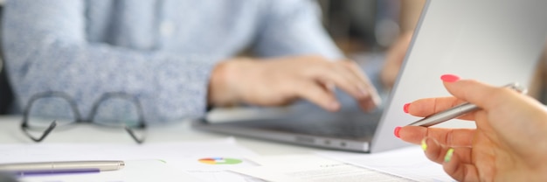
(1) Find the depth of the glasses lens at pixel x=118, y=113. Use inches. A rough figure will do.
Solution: Estimated at 38in.
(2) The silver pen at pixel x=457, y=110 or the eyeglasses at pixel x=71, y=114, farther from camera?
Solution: That would be the eyeglasses.
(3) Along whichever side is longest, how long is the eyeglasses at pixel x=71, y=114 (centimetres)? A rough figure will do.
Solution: I'd say 14cm.
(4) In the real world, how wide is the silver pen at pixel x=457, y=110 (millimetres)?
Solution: My estimate is 9mm.
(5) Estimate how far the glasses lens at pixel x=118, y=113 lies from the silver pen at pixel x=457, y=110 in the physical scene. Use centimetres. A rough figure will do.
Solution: Best guess: 44cm.
